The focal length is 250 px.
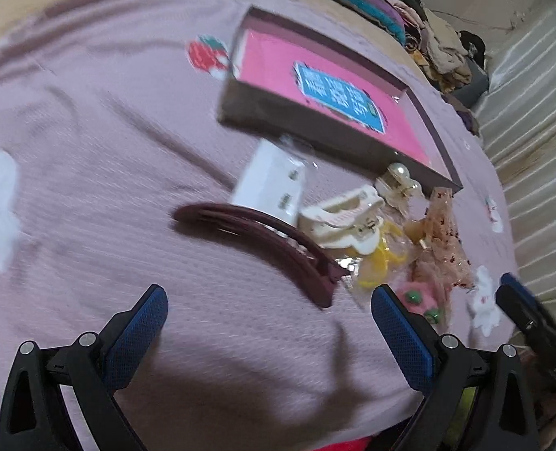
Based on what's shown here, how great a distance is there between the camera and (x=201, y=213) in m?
0.122

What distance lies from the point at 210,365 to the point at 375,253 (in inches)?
5.33

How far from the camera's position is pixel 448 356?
5.7 centimetres

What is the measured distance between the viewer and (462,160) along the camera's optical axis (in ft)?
1.392

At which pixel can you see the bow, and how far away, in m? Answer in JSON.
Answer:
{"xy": [442, 228], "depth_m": 0.177}

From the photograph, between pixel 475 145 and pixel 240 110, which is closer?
pixel 240 110

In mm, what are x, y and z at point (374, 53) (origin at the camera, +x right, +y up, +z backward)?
(242, 420, -474)

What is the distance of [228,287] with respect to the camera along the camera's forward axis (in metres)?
0.129

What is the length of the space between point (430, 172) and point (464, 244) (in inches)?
5.44

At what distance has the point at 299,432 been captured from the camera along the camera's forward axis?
0.357 ft

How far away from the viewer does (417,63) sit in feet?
4.155

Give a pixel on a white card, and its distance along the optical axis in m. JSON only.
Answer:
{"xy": [267, 180], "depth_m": 0.152}

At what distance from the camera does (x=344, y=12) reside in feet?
2.228

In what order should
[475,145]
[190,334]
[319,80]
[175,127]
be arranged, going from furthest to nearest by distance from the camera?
[475,145] → [319,80] → [175,127] → [190,334]

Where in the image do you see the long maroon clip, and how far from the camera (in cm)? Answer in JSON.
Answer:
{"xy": [267, 237], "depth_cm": 13.3}

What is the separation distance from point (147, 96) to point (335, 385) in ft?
0.785

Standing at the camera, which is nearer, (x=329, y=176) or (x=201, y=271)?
(x=201, y=271)

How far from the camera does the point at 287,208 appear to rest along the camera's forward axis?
0.507ft

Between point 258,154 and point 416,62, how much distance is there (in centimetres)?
182.3

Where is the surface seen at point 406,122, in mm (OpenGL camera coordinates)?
(212, 168, -347)
